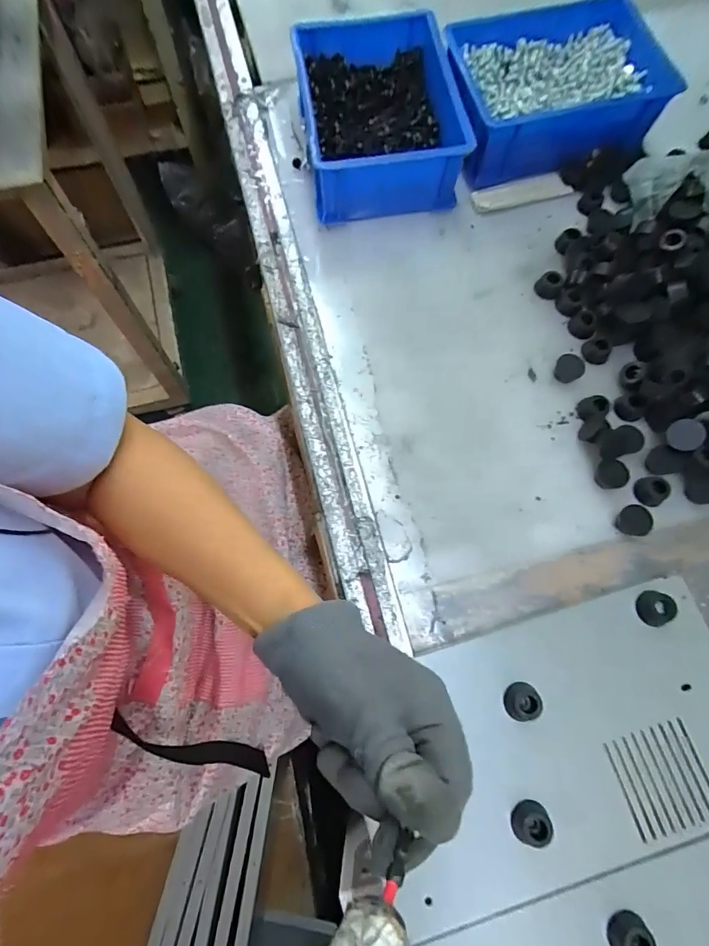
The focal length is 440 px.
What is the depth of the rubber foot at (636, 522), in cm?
34.5
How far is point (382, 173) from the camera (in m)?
0.41
